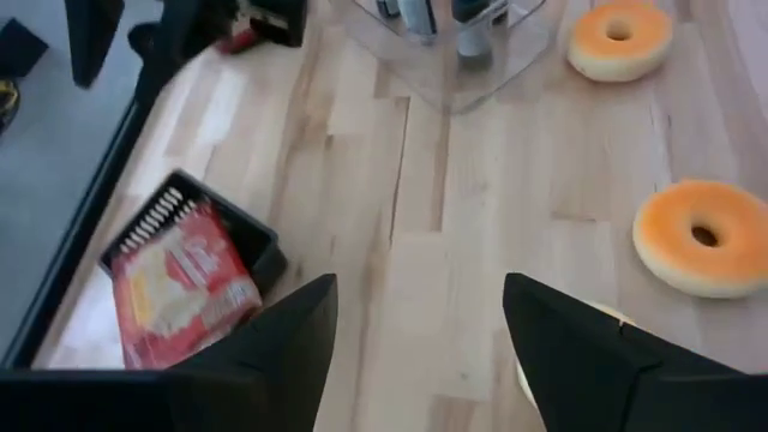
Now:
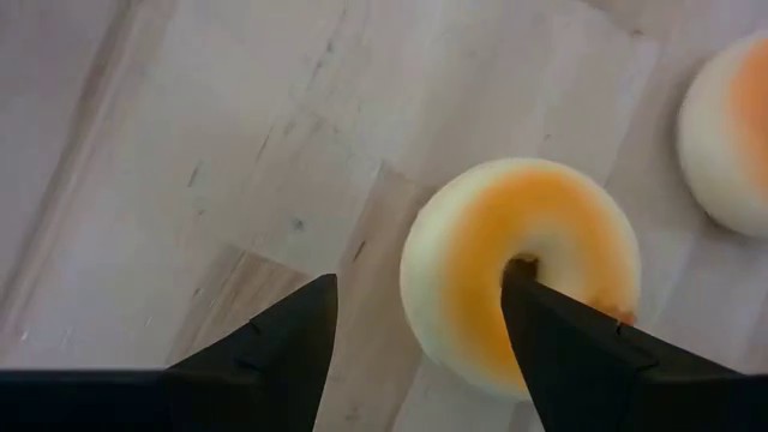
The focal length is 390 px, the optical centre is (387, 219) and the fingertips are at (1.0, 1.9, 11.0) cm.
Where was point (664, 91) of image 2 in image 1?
[623, 239]
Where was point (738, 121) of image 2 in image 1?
[656, 246]
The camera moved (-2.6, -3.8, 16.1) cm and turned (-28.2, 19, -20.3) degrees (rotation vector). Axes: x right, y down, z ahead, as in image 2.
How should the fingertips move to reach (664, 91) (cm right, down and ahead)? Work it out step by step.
In image 1: (623, 239)
Lens distortion: small
With the camera's turn undone = (623, 239) rotated by (28.2, -19, 20.3) degrees = (492, 105)
Disparity in x = 492 - 664 = -172 px
Pixels from centre = 492 - 387 = 105 px
Depth = (focal length * move right - pixels from centre * move ahead) / disparity = (390 * (-2.6) - 105 * 16.1) / (-172) = (-1014 - 1690.5) / (-172) = -2704.5 / (-172) = 15.7 cm
Right of the camera ~ 11.3 cm
Down from the camera ~ -5.2 cm
From the fingertips = (right, down, depth) - fingertips = (11.3, -5.2, 15.7) - (1.0, 1.9, 11.0) = (10.3, -7.1, 4.7) cm
Would closing now pinch that exact spot? no
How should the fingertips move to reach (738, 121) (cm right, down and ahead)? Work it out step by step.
In image 1: (656, 246)
Lens distortion: small
With the camera's turn undone = (656, 246) rotated by (28.2, -19, 20.3) degrees = (512, 121)
Disparity in x = 512 - 738 = -226 px
Pixels from centre = 512 - 387 = 125 px
Depth = (focal length * move right - pixels from centre * move ahead) / disparity = (390 * (-2.6) - 125 * 16.1) / (-226) = (-1014 - 2012.5) / (-226) = -3026.5 / (-226) = 13.4 cm
Right of the camera = (x - centre x) * depth / focal length = (738 - 387) * 13.4 / 390 = 12.1 cm
Down from the camera = (y - centre y) * depth / focal length = (121 - 219) * 13.4 / 390 = -3.4 cm
From the fingertips = (right, down, depth) - fingertips = (12.1, -3.4, 13.4) - (1.0, 1.9, 11.0) = (11.1, -5.3, 2.4) cm
Would closing now pinch that exact spot? no
